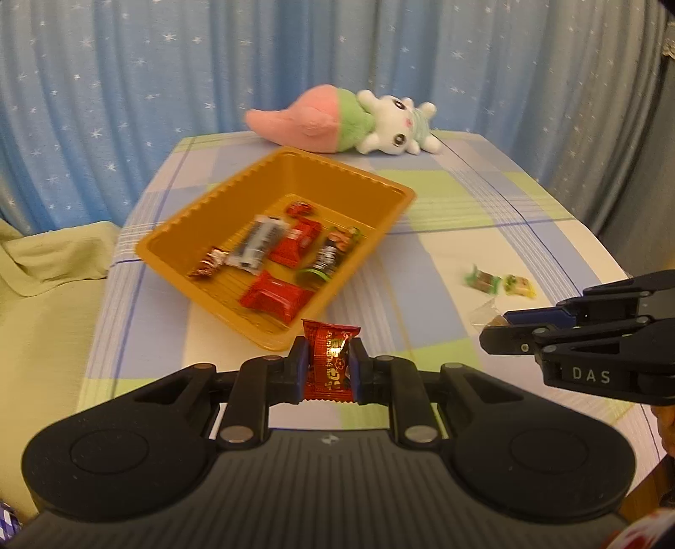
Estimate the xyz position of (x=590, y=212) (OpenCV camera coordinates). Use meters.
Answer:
(1.198, -0.253, 1.060)

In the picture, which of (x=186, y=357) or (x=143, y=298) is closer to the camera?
(x=186, y=357)

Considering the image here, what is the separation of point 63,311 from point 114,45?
29.42 inches

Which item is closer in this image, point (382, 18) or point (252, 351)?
point (252, 351)

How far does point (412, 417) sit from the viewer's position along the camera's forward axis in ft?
0.22

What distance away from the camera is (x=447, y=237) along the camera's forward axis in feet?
1.38

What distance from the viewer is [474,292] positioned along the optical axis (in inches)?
13.77

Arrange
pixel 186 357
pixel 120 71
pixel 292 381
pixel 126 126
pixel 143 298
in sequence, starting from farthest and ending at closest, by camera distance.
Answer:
pixel 126 126 → pixel 120 71 → pixel 143 298 → pixel 186 357 → pixel 292 381

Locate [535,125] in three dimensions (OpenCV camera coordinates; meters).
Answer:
(0.678, -0.468, 0.798)

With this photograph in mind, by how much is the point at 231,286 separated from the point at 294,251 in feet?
0.27

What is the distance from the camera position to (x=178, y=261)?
1.106ft

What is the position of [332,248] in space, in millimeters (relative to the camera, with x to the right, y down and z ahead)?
(3, -22, 346)

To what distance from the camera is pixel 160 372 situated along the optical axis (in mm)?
262

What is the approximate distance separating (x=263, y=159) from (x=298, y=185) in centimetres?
6.7

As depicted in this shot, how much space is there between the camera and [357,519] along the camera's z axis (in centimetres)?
3.8

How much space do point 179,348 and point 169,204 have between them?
27.0 cm

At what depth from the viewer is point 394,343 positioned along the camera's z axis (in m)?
0.30

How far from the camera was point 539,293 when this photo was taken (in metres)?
0.35

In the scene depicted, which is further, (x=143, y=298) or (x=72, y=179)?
(x=72, y=179)

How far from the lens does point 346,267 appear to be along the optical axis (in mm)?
281

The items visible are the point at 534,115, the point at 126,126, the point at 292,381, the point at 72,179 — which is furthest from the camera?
the point at 534,115

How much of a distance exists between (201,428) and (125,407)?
2.2cm

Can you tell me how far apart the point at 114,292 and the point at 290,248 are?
0.23 metres
